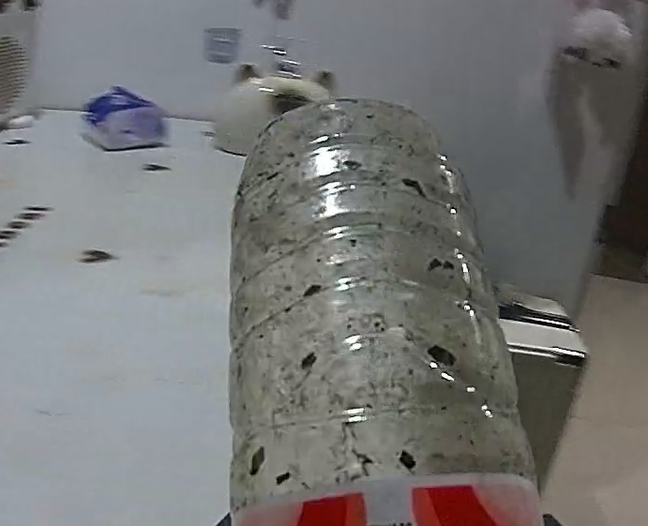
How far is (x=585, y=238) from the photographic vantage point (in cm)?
114.5

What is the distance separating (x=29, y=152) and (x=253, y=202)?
788 mm

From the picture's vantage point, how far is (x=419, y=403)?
0.364 feet

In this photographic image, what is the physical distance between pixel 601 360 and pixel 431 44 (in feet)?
4.914

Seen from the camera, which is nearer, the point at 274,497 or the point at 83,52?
the point at 274,497

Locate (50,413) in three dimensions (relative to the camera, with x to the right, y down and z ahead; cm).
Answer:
(-14.9, 7.7, 35.2)

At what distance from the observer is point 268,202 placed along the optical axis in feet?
0.508

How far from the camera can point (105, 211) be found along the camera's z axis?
661 mm

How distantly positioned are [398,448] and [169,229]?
0.552m

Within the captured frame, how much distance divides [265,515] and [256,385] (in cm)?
2.6

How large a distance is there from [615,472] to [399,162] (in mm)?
1684

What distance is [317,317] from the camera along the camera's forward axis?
0.126 m

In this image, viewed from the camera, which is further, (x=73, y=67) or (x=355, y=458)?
(x=73, y=67)

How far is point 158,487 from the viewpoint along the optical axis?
310 millimetres

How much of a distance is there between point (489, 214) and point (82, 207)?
696mm

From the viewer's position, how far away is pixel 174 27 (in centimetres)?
106.1

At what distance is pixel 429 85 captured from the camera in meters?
1.073

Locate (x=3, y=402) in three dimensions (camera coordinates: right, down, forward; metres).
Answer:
(-0.179, 0.071, 0.354)

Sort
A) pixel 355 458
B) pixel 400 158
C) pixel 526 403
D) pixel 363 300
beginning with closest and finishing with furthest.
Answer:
pixel 355 458 → pixel 363 300 → pixel 400 158 → pixel 526 403

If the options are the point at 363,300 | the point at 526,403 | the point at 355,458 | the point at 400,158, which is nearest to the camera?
the point at 355,458

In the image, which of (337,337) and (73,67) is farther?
(73,67)

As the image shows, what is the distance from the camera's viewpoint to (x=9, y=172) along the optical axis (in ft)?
2.492

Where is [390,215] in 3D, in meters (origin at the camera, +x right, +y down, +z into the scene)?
(0.013, -0.010, 0.142)
